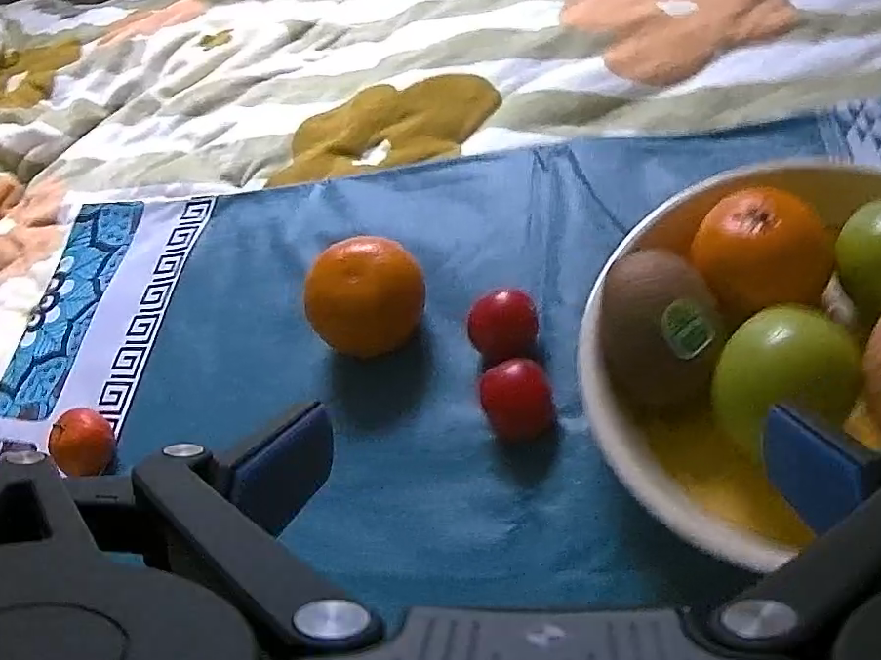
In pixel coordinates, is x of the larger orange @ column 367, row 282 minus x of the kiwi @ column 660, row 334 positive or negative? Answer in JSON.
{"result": "negative"}

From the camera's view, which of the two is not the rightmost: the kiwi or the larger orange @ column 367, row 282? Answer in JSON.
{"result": "the larger orange"}

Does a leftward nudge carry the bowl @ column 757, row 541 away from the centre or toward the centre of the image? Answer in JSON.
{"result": "toward the centre"}

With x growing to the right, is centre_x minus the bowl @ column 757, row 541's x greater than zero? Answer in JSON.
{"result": "no"}

